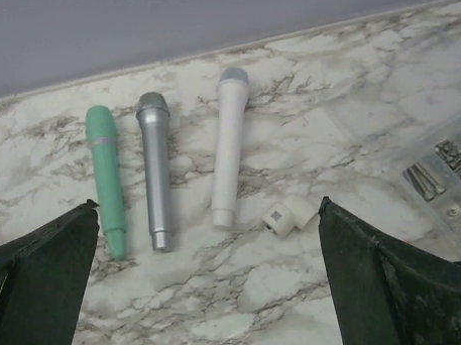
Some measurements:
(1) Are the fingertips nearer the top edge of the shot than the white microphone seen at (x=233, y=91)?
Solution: No
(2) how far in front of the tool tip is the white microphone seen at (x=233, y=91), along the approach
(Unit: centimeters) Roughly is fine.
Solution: 36 cm
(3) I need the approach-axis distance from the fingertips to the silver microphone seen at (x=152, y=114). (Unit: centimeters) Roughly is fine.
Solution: 34 cm
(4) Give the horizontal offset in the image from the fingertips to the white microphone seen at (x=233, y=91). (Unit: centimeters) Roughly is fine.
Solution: Right by 2 cm
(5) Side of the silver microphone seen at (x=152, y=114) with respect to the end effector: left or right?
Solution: Left
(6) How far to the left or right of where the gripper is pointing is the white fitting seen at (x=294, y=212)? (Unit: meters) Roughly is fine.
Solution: Right by 0.09 m
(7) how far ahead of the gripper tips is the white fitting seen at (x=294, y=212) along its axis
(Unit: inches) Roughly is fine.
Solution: 7 in
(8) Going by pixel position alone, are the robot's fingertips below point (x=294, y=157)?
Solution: Yes
